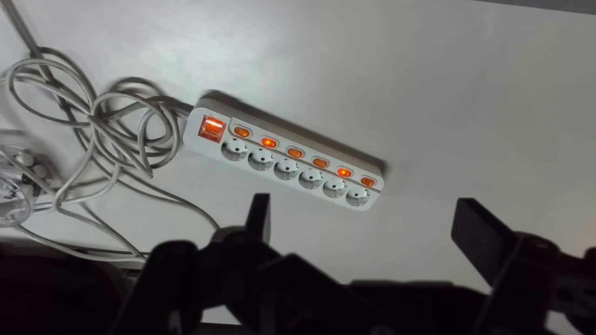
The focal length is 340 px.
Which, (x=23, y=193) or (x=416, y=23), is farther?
(x=23, y=193)

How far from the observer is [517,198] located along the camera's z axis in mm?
613

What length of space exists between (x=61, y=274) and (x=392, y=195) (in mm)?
629

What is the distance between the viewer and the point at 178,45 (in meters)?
0.461

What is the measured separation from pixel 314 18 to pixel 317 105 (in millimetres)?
122

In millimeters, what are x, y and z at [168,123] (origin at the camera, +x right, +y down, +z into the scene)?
(-194, -66, 503)

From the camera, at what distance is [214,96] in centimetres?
50.1

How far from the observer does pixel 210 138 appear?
1.629 ft

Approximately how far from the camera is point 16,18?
43.8cm

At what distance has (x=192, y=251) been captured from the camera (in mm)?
108

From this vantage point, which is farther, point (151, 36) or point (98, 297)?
point (98, 297)

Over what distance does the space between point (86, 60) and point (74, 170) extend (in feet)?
0.656

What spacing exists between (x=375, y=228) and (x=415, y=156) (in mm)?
166

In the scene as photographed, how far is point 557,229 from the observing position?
0.656 meters

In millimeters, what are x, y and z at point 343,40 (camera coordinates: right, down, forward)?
(59, -173, 458)

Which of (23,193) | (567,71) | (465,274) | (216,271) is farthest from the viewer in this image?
(465,274)

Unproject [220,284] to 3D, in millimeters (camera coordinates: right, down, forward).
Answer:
(-26, 39, 114)

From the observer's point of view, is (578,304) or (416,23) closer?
(578,304)

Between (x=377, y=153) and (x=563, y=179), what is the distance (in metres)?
0.331

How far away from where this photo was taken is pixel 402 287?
0.097m

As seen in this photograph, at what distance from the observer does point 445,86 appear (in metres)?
0.495

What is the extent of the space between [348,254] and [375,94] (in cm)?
33.7

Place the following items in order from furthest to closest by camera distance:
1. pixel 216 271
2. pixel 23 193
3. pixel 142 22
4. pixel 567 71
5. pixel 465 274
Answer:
pixel 465 274 > pixel 23 193 > pixel 567 71 > pixel 142 22 > pixel 216 271
